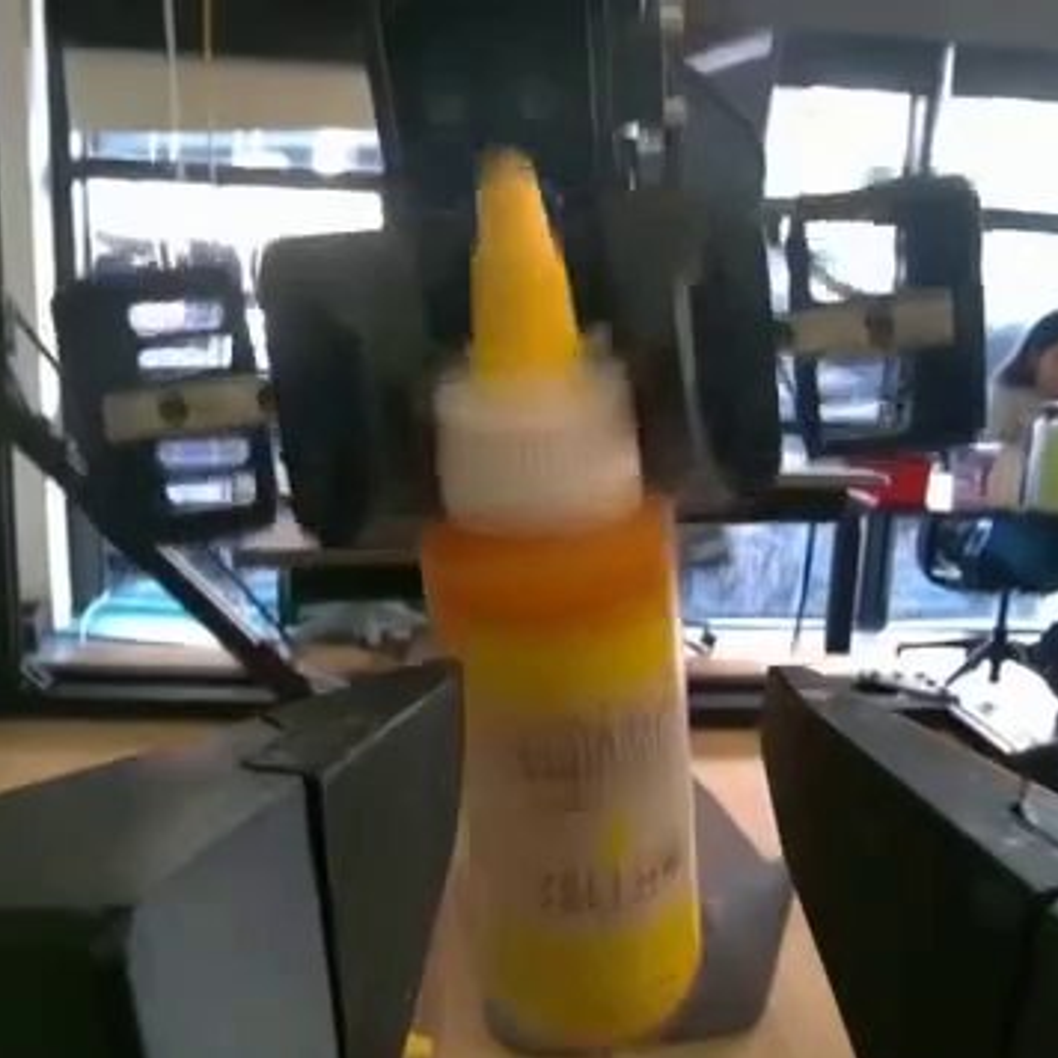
Q1. distance from camera to the yellow bottle in centimetres? Round it.
A1. 12 cm

Q2. Would a 4 cm slot accommodate the white cap widthwise?
A2. Yes

Q3. how far away is the white cap from the camera in this shot
Report lengths in centimetres. Round it.
A3. 11 cm

